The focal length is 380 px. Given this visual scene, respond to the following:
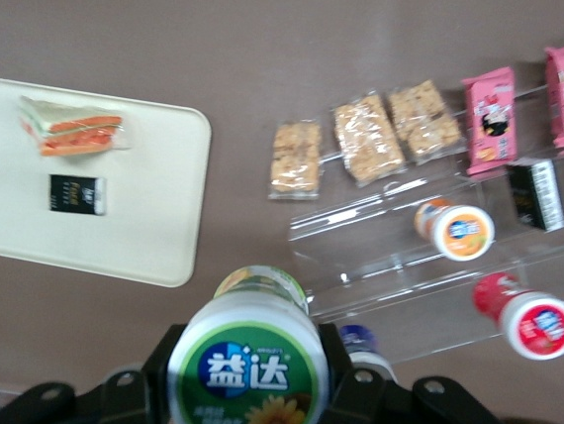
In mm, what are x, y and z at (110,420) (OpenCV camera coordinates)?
(-38, 46, 83)

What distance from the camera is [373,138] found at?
496 mm

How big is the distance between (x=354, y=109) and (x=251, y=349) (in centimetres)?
43.8

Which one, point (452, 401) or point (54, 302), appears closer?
point (452, 401)

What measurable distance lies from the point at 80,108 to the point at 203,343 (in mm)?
527

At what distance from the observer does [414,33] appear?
1.683 ft

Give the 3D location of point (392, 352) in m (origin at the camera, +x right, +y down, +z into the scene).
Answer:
(0.165, 0.210, 0.572)

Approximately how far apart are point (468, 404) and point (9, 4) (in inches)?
28.41

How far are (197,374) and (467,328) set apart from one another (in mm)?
544

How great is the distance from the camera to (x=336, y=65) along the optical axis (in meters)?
0.526

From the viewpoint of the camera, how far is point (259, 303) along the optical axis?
0.127m

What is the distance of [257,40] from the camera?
528mm

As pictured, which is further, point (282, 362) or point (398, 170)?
point (398, 170)

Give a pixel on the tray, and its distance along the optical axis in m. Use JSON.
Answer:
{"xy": [146, 226], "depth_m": 0.574}

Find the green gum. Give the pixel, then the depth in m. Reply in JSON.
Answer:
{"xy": [248, 382], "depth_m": 0.123}

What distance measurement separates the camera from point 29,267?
59.6 centimetres

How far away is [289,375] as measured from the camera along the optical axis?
0.122 m

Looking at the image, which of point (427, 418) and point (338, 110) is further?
point (338, 110)

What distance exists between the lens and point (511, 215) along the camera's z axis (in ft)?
1.727
